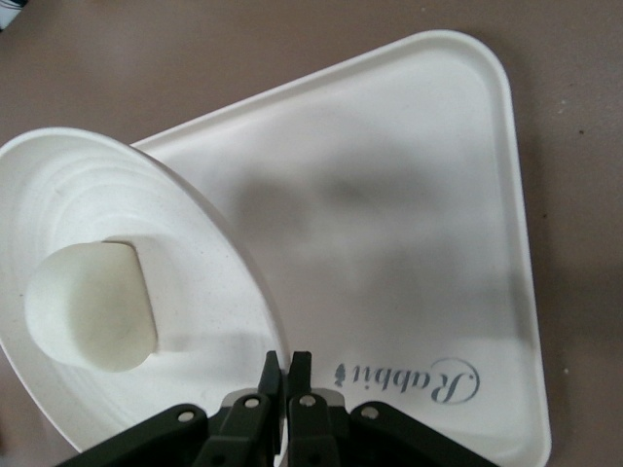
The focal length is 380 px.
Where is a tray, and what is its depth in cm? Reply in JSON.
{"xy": [409, 244], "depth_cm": 19.6}
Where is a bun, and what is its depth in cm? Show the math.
Pixel: (89, 305)
Edge pixels: (74, 244), (99, 369)
Size in the image = √((99 - 74)² + (369 - 244)²) = 127 px
Physical size ≈ 5.8 cm
Depth = focal length × physical size / size in the image = 380 × 5.8 / 127 = 17.4 cm
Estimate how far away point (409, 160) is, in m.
0.187
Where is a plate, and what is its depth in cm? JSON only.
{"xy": [204, 302], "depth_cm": 17.4}
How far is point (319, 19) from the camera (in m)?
0.198
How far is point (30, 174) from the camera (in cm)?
17.1
